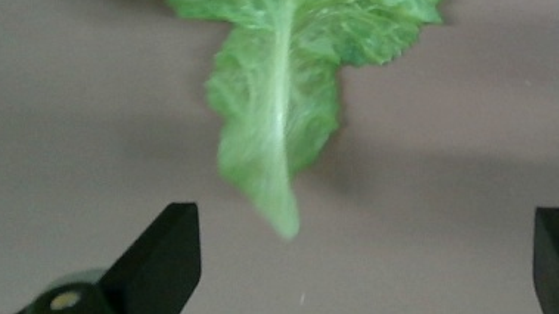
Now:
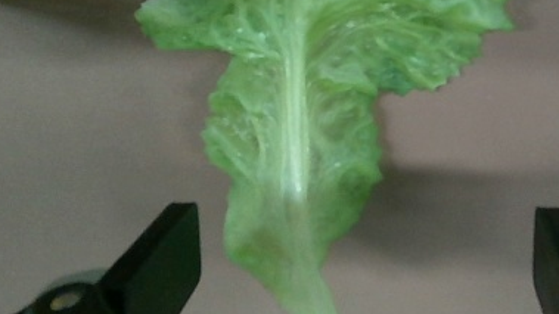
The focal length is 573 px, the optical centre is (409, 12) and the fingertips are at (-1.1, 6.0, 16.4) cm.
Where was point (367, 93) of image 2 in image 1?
[333, 62]
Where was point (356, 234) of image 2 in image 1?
[316, 171]
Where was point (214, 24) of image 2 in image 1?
[225, 1]
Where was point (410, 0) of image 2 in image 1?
out of view
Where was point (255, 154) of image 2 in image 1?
[247, 100]
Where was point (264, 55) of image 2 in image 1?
[261, 27]
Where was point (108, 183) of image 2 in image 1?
[120, 122]
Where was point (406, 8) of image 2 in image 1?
[366, 2]
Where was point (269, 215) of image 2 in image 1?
[254, 144]
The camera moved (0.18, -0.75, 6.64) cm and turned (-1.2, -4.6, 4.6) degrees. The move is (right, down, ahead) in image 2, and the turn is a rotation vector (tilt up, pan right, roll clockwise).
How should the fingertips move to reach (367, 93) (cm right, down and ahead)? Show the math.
Match in image 1: (333, 62)
Lens distortion: small
With the camera's turn undone = (333, 62) rotated by (1.2, 4.6, -4.6) degrees = (383, 54)
Disparity in y = 54 - 93 = -39 px
Pixels from centre = 54 - 12 = 42 px
Depth = (focal length * move down - pixels from centre * move ahead) / disparity = (573 * (-0.75) - 42 * 6.64) / (-39) = (-429.75 - 278.88) / (-39) = -708.63 / (-39) = 18.2 cm
Right of the camera = (x - centre x) * depth / focal length = (367 - 409) * 18.2 / 573 = -1.3 cm
Down from the camera = (y - centre y) * depth / focal length = (93 - 12) * 18.2 / 573 = 2.6 cm
Offset = (right, down, depth) - fingertips = (-1.3, 2.6, 18.2) - (-1.1, 6.0, 16.4) = (-0.2, -3.4, 1.8) cm
Would the fingertips close on that exact spot? no
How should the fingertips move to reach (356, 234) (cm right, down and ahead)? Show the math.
Match in image 1: (316, 171)
Lens distortion: small
With the camera's turn undone = (316, 171) rotated by (1.2, 4.6, -4.6) degrees = (375, 162)
Disparity in y = 162 - 234 = -72 px
Pixels from centre = 162 - 12 = 150 px
Depth = (focal length * move down - pixels from centre * move ahead) / disparity = (573 * (-0.75) - 150 * 6.64) / (-72) = (-429.75 - 996) / (-72) = -1425.75 / (-72) = 19.8 cm
Right of the camera = (x - centre x) * depth / focal length = (356 - 409) * 19.8 / 573 = -1.8 cm
Down from the camera = (y - centre y) * depth / focal length = (234 - 12) * 19.8 / 573 = 7.7 cm
Offset = (right, down, depth) - fingertips = (-1.8, 7.7, 19.8) - (-1.1, 6.0, 16.4) = (-0.7, 1.7, 3.4) cm
Would the fingertips close on that exact spot? no
